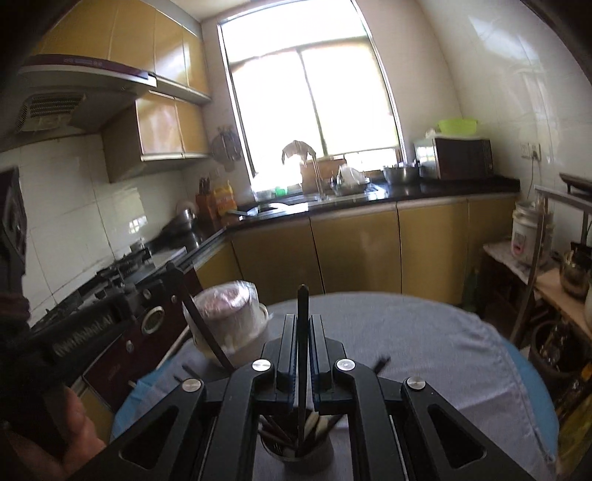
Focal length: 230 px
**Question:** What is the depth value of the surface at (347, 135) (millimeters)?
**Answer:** 1436mm.

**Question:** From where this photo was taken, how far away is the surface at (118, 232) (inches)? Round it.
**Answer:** 38in.

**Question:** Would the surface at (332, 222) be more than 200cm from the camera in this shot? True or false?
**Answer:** False.

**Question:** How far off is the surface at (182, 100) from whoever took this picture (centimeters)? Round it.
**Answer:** 109cm.

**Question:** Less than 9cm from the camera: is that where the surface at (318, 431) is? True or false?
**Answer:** False.

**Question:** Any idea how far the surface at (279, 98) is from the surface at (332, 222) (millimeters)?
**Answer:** 1110mm.

